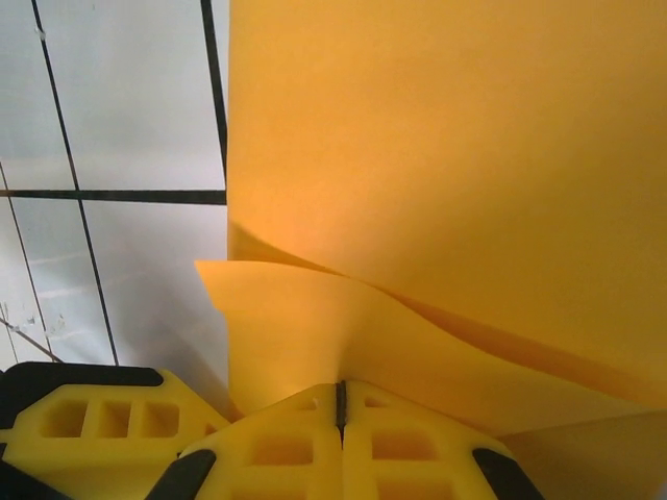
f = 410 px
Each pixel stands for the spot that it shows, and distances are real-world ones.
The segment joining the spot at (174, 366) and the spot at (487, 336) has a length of 4.6in.
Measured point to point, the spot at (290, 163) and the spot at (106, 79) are 3.3in apart.
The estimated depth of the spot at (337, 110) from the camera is 3.0in.
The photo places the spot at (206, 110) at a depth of 4.0in.
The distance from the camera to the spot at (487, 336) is 2.7in.
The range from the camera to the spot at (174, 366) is 5.8in.
